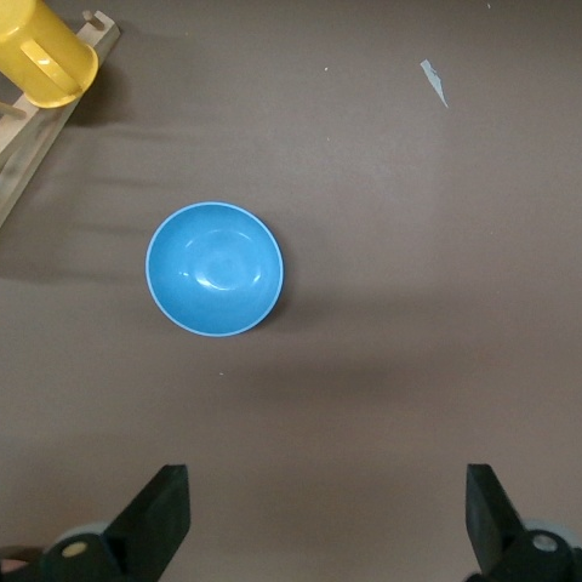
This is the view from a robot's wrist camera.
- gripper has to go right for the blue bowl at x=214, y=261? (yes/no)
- No.
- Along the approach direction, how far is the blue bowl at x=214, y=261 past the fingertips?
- 34.8 cm.
